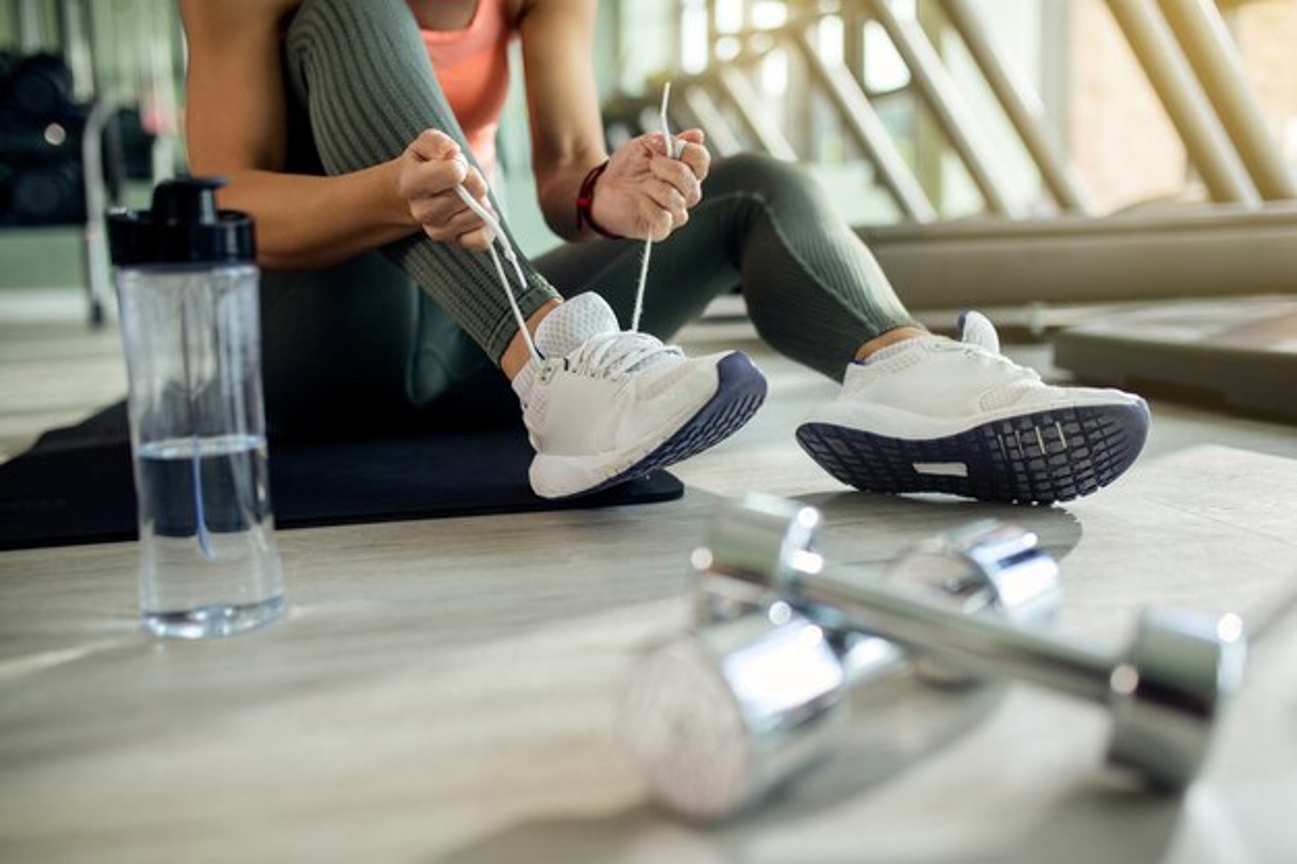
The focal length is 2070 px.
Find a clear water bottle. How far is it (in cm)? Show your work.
Location: (195, 415)
Edges: (179, 183), (216, 635)
Size in the image = sqrt((216 - 179)^2 + (635 - 183)^2) = 454 px
True size ≈ 25.5 cm
Depth = focal length * true size / size in the image = 2070 * 25.5 / 454 = 116.3 cm
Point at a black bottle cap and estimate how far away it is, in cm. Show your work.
Location: (181, 228)
Edges: (108, 231), (251, 226)
Size in the image = sqrt((251 - 108)^2 + (231 - 226)^2) = 143 px
True size ≈ 7.5 cm
Depth = focal length * true size / size in the image = 2070 * 7.5 / 143 = 108.6 cm
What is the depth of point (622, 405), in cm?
135.4
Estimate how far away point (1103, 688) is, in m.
0.896
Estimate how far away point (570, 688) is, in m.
1.089
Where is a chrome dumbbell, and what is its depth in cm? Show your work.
Location: (989, 647)
Edges: (711, 556), (1217, 709)
Size in the image = sqrt((1217 - 711)^2 + (709 - 556)^2) = 529 px
True size ≈ 23.1 cm
Depth = focal length * true size / size in the image = 2070 * 23.1 / 529 = 90.4 cm
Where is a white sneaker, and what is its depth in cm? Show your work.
Location: (972, 425)
Edges: (811, 417), (1146, 434)
Size in the image = sqrt((1146 - 811)^2 + (434 - 417)^2) = 335 px
True size ≈ 23.2 cm
Depth = focal length * true size / size in the image = 2070 * 23.2 / 335 = 143.4 cm
